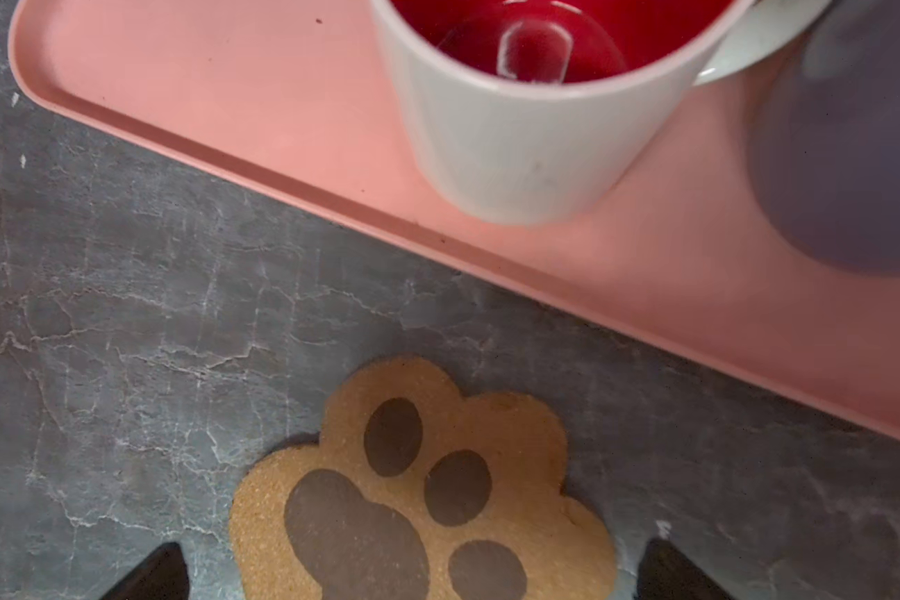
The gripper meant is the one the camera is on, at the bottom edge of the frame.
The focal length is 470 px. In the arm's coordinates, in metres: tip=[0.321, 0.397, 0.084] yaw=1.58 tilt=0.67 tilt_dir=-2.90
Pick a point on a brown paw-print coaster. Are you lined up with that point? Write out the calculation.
Brown paw-print coaster: at (425, 565)
Spot straight below the gripper: (434, 501)
Error right in the picture ≈ -0.004 m
Error up in the picture ≈ -0.020 m
Picture right, in the arm's axes = (cos(yaw), sin(yaw)) = (cos(1.58), sin(1.58)) = (-0.009, 1.000)
Picture up, in the arm's axes = (-sin(yaw), cos(yaw)) = (-1.000, -0.009)
Move = error right * picture right + error up * picture up = -0.004 * (-0.009, 1.000) + (-0.020) * (-1.000, -0.009) = (0.020, -0.004) m
Goal = tip + move = (0.321, 0.397) + (0.020, -0.004) = (0.341, 0.393) m
Length of the move = sqrt(0.020^2 + (-0.004)^2) = 0.02040 m
Lined up (within 0.02 m)? 0.02040 >= 0.02, so no
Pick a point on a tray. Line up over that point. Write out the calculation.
Tray: at (203, 47)
Spot straight below the gripper: (434, 501)
Error right in the picture ≈ -0.094 m
Error up in the picture ≈ 0.168 m
Picture right, in the arm's axes = (cos(yaw), sin(yaw)) = (cos(1.58), sin(1.58)) = (-0.009, 1.000)
Picture up, in the arm's axes = (-sin(yaw), cos(yaw)) = (-1.000, -0.009)
Move = error right * picture right + error up * picture up = -0.094 * (-0.009, 1.000) + 0.168 * (-1.000, -0.009) = (-0.167, -0.096) m
Goal = tip + move = (0.321, 0.397) + (-0.167, -0.096) = (0.154, 0.301) m
Length of the move = sqrt((-0.167)^2 + (-0.096)^2) = 0.193 m
Lined up before moving (within 0.02 m)? 0.193 >= 0.02, so no
